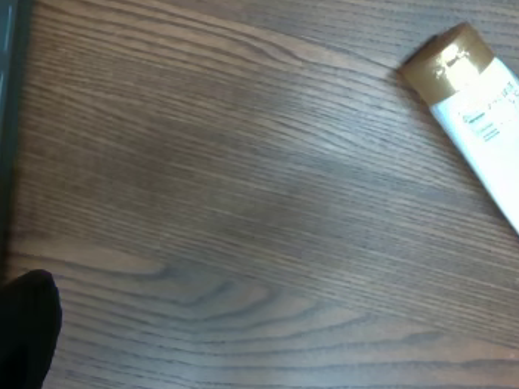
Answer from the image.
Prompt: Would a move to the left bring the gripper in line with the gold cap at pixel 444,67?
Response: no

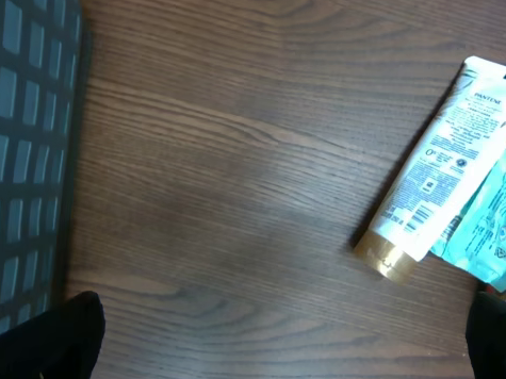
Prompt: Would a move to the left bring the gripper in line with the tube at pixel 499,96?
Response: no

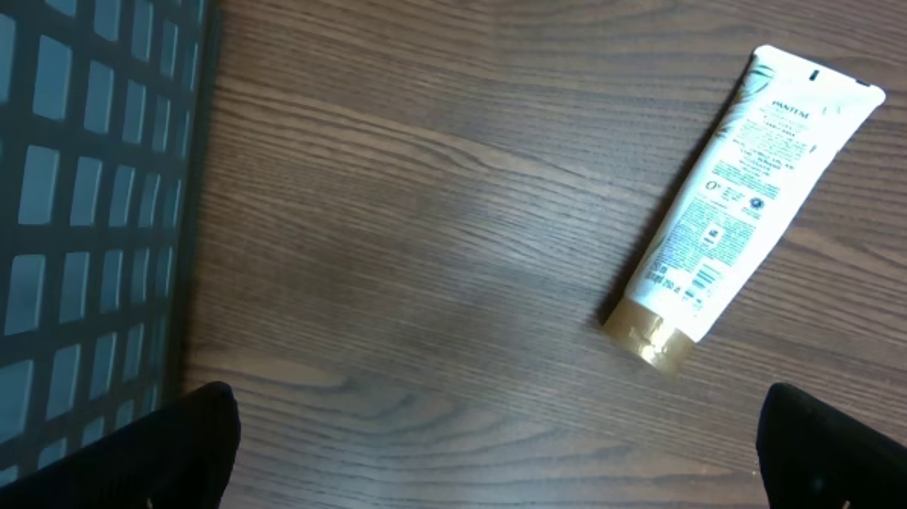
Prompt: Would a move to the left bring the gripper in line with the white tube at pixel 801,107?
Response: no

